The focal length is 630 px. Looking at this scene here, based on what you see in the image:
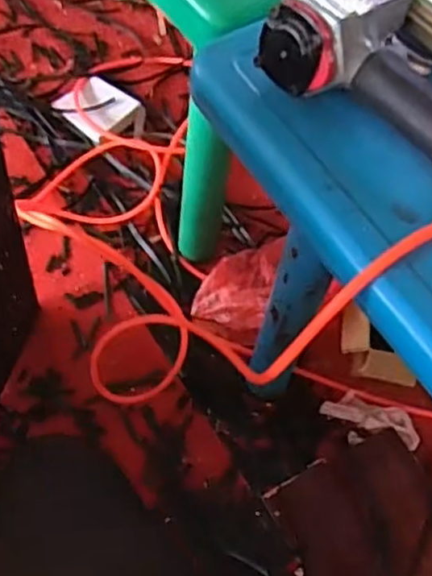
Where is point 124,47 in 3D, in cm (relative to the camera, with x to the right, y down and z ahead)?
(-18.0, -44.5, 130.7)

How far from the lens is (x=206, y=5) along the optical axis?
1.939ft

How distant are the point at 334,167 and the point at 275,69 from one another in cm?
8.1

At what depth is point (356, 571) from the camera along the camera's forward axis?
78.5 cm

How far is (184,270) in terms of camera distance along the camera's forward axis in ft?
3.368

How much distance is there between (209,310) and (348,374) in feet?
0.748

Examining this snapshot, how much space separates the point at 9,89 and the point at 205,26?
726 mm

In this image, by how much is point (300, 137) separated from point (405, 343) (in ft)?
0.564

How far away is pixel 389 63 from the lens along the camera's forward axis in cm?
47.9

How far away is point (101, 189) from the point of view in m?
1.099

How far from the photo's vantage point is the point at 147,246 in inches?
41.09

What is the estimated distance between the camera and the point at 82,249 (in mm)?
1026

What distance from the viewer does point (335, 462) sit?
2.886 ft

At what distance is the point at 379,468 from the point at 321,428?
0.097 m

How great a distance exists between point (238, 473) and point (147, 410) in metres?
0.156

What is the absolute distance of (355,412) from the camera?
36.27 inches

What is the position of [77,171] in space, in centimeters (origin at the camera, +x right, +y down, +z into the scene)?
(-23.6, -18.7, 110.8)

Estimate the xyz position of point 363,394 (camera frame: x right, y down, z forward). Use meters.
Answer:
(0.217, 0.163, 0.943)
